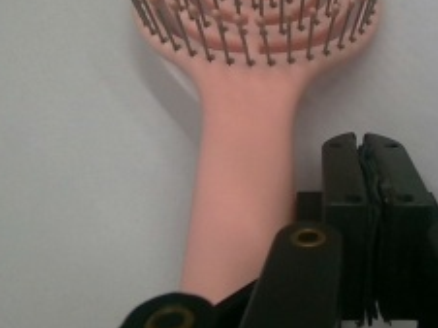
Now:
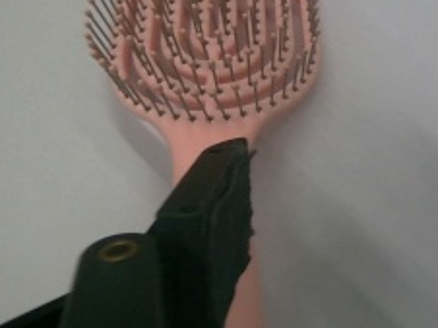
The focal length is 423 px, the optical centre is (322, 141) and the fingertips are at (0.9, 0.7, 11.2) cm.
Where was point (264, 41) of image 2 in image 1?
out of view
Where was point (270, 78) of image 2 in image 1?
[324, 24]
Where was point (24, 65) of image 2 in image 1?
out of view
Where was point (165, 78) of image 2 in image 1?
[200, 12]
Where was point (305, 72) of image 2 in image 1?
[364, 22]
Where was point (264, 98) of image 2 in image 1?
[317, 45]
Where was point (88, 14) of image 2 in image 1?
out of view
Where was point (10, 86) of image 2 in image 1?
[20, 11]
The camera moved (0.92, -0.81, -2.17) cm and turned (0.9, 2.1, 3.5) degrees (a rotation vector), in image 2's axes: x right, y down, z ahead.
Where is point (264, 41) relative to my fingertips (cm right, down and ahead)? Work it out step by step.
Same point in image 1: out of view, so can't triangulate
Estimated depth ≈ 14.3 cm
Right of the camera = (x − centre x) × depth ÷ focal length = (264 − 322) × 14.3 ÷ 423 = -2.0 cm
Down from the camera = (y − centre y) × depth ÷ focal length = (41 − 141) × 14.3 ÷ 423 = -3.4 cm
From the fingertips = (right, down, depth) − fingertips = (-2.0, -3.4, 14.3) − (0.9, 0.7, 11.2) = (-2.9, -4.1, 3.1) cm
Between the fingers? no
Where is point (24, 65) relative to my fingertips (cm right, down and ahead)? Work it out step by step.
Same point in image 1: out of view, so can't triangulate
Estimated depth ≈ 14.4 cm
Right of the camera ≈ -10.3 cm
Down from the camera ≈ -2.6 cm
From the fingertips = (right, down, depth) − fingertips = (-10.3, -2.6, 14.4) − (0.9, 0.7, 11.2) = (-11.2, -3.3, 3.2) cm
Between the fingers? no
